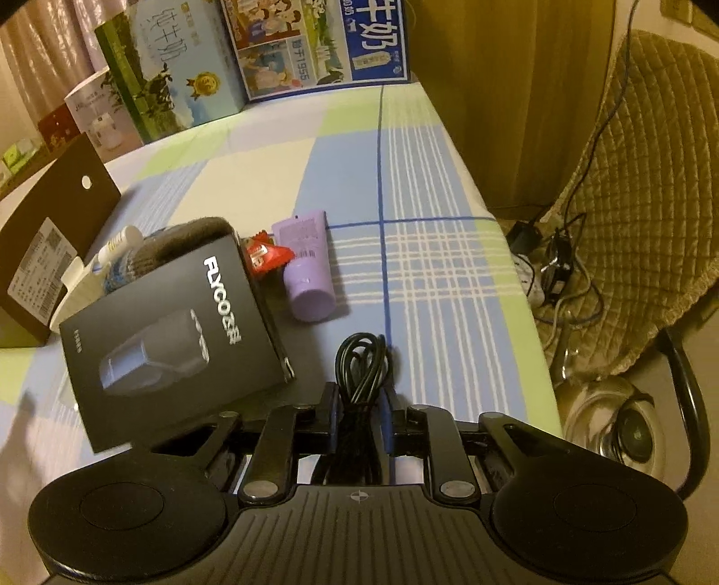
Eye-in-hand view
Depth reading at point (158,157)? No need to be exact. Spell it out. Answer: four hundred nineteen millimetres
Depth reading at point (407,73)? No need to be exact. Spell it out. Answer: four hundred twenty-six millimetres
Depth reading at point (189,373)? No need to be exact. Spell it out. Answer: one hundred forty-one millimetres
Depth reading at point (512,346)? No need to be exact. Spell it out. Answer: one hundred eighty millimetres
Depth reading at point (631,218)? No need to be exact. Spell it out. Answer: four hundred forty millimetres
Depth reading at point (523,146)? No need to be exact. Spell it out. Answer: six hundred twenty-six millimetres
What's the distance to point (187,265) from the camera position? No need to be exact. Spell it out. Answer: one hundred fifty-one millimetres
